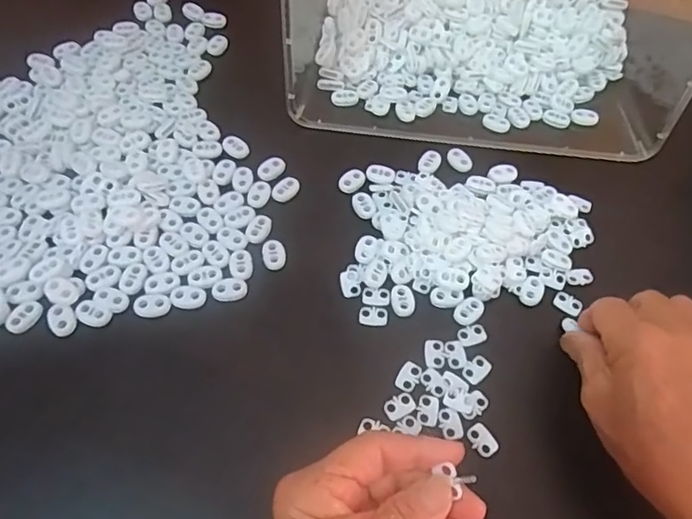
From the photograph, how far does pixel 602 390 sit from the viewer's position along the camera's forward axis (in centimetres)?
28.5

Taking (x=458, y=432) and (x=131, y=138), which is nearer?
(x=458, y=432)

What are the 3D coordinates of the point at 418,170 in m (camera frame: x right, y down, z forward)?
(0.057, -0.070, 0.423)

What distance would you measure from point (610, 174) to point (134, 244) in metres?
0.37

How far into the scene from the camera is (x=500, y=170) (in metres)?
0.42

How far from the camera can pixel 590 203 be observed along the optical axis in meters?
0.41

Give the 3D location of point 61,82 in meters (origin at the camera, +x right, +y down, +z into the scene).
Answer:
(-0.231, -0.145, 0.454)

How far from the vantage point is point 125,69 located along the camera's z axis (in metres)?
0.47

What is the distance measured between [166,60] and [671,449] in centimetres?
46.5

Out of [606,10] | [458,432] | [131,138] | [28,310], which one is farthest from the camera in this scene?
[606,10]

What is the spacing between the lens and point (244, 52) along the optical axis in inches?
19.27

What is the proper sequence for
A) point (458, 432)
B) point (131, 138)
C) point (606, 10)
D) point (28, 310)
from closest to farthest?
point (458, 432) < point (28, 310) < point (131, 138) < point (606, 10)

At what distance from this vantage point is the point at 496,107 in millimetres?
454

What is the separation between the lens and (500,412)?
1.082 ft

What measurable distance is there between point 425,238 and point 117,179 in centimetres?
22.6

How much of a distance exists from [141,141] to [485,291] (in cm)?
28.0

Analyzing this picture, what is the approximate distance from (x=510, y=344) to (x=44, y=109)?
0.40 meters

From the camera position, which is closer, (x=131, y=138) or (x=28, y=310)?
(x=28, y=310)

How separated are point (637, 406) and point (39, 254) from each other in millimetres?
374

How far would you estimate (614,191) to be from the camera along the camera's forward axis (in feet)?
1.38

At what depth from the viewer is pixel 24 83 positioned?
0.46 m

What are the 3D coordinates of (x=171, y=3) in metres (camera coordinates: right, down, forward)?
(-0.167, -0.245, 0.528)

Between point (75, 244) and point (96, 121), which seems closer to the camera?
point (75, 244)
